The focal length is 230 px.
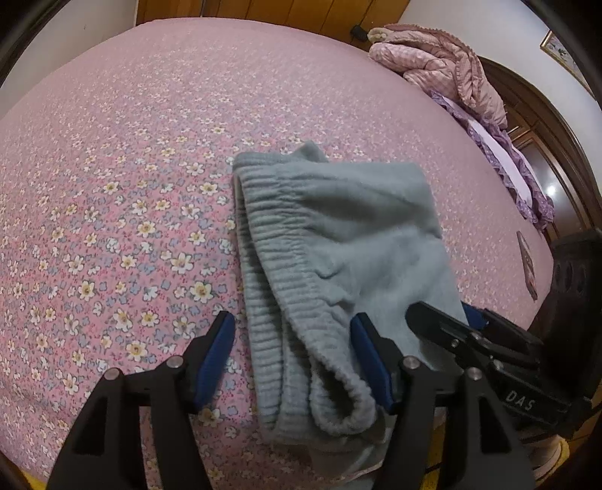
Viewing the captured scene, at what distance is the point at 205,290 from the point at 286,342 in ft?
0.16

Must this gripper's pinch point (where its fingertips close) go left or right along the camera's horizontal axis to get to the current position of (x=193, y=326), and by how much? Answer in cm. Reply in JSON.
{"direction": "left", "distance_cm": 5.0}

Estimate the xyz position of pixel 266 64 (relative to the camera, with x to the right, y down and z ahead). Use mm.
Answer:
(-41, -284, 249)

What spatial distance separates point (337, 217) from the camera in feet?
0.41

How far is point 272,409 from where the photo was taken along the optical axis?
89mm

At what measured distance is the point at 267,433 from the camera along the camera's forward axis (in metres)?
0.08

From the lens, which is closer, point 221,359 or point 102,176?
point 221,359

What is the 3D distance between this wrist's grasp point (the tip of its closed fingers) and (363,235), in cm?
6.4

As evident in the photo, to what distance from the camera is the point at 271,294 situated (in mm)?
111

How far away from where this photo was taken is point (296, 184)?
11.6cm

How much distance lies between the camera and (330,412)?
8.2 cm

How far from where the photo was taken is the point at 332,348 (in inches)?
3.63

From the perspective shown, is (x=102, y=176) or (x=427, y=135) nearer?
(x=102, y=176)

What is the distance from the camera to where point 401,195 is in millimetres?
141

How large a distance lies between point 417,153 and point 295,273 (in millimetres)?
256

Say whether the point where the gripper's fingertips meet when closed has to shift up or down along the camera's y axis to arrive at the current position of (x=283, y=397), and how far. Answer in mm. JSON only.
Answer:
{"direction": "down", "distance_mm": 25}

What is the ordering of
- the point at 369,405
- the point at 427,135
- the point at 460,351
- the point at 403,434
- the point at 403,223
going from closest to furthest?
1. the point at 403,434
2. the point at 369,405
3. the point at 460,351
4. the point at 403,223
5. the point at 427,135

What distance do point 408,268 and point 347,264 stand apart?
5.2 centimetres

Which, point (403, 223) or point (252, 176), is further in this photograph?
point (403, 223)

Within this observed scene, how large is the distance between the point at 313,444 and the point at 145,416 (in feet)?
0.27

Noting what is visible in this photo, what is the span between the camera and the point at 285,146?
17.4 centimetres

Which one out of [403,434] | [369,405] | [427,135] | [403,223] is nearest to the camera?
[403,434]

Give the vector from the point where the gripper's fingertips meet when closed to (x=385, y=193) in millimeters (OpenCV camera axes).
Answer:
(58, -76, 4)

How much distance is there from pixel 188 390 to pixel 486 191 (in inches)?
19.98

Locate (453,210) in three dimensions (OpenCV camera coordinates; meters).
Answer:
(0.187, -0.056, 0.221)

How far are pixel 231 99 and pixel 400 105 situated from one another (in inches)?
13.60

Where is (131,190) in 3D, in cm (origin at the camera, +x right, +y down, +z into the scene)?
(-10.5, -4.4, 11.9)
